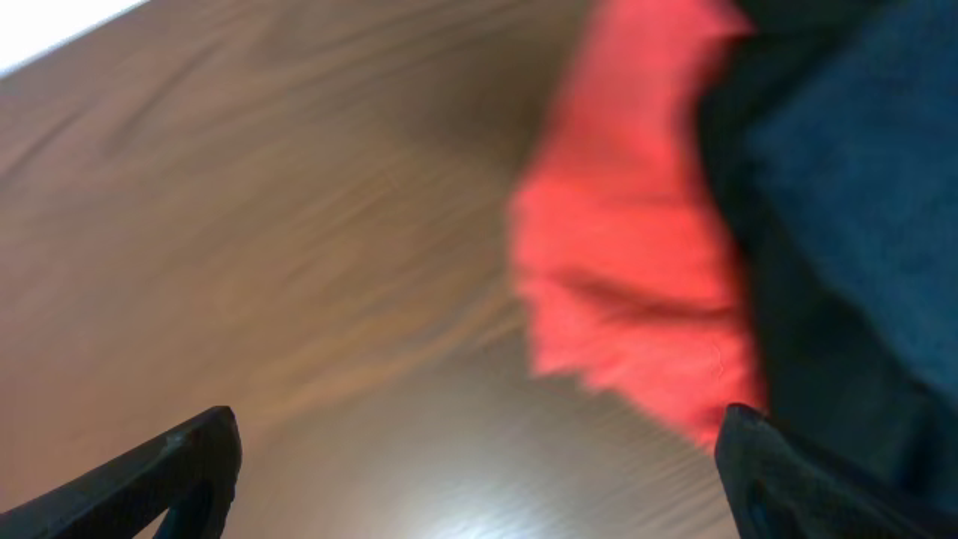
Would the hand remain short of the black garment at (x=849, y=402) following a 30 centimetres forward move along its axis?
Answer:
no
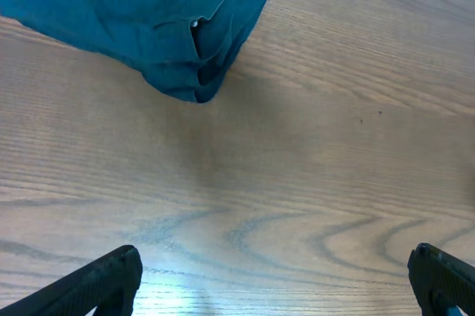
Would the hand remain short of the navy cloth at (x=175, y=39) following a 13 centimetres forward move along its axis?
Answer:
yes
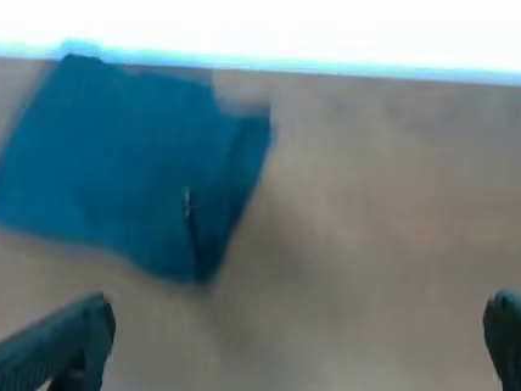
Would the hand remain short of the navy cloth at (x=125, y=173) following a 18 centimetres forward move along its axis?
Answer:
yes
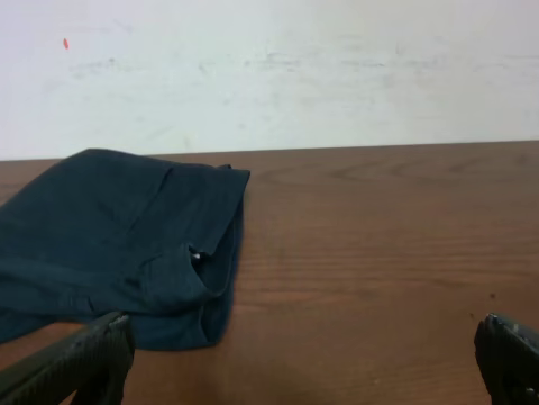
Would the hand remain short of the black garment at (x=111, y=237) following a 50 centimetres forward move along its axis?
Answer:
no
